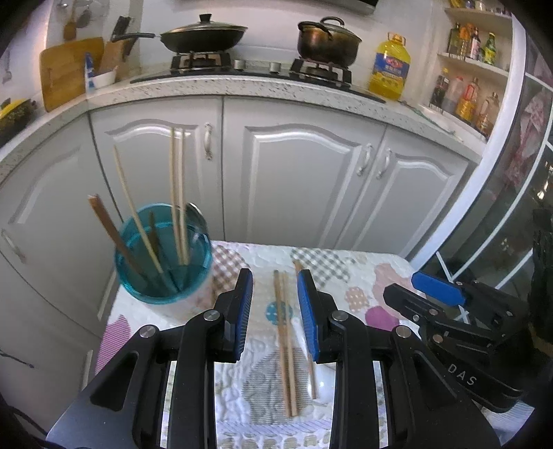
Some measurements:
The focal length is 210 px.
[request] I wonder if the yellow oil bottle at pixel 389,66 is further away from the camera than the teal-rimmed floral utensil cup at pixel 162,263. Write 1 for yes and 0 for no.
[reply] 1
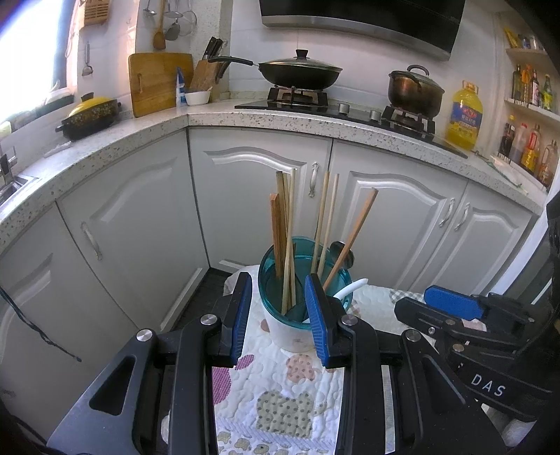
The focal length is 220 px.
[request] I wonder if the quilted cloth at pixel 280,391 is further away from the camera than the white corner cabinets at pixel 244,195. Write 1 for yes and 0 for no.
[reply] 0
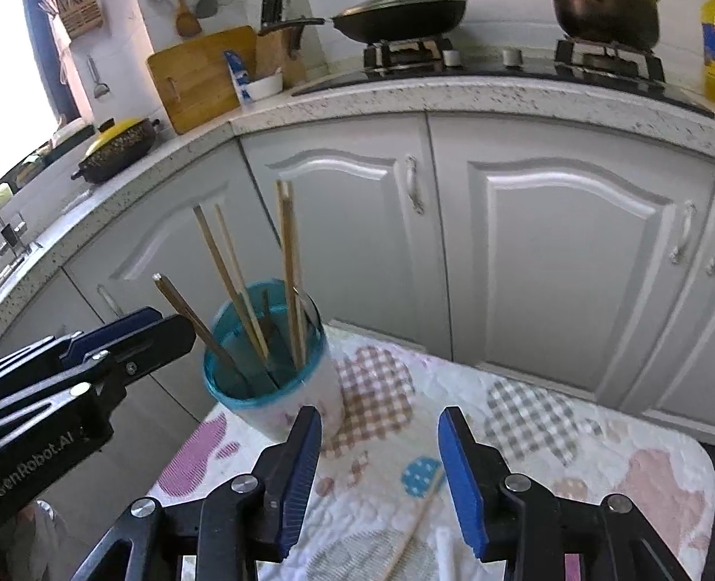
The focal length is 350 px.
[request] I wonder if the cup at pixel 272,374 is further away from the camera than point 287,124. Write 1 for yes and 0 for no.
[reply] 0
